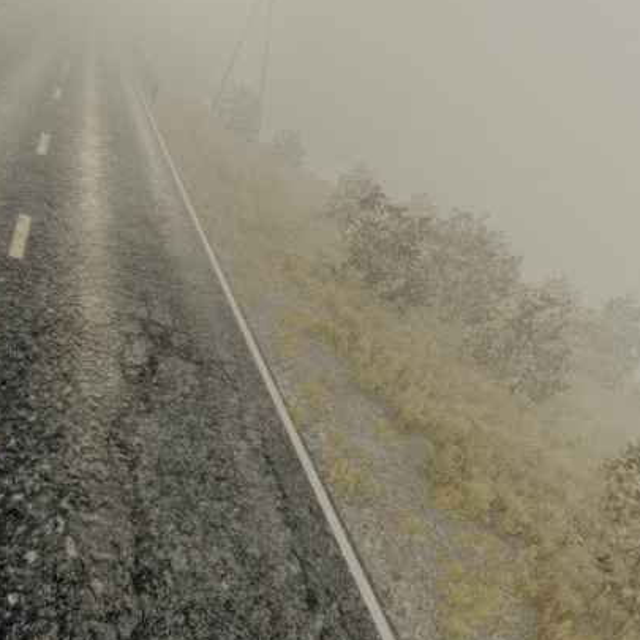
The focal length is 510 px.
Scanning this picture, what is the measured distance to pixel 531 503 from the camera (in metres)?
8.12

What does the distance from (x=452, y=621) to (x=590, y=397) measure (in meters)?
13.8

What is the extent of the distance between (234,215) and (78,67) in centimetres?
1612

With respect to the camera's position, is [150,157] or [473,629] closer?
[473,629]

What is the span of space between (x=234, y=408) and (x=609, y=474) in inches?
248

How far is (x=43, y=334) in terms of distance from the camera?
259 inches

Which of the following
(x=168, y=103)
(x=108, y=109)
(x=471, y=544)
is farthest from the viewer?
(x=168, y=103)

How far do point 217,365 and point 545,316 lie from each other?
30.4 feet

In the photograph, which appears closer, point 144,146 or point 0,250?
point 0,250

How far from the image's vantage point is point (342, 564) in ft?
17.6

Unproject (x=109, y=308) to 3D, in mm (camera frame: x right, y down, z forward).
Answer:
(-3081, -129, 7828)

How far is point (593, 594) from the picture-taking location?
24.0 feet

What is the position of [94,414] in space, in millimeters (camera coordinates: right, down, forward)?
(-2443, 1059, 5686)

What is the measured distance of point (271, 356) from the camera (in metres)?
9.31

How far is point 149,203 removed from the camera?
1332cm

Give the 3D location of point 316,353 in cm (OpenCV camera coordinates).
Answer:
(-3, 72, 1046)

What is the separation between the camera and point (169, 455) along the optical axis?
222 inches

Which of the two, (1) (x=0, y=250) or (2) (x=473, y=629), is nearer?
(2) (x=473, y=629)

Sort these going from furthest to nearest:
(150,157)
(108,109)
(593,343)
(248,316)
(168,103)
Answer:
1. (168,103)
2. (108,109)
3. (593,343)
4. (150,157)
5. (248,316)

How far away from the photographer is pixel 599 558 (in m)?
7.30

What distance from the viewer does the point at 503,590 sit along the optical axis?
6063 millimetres

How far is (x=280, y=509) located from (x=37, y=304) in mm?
4278
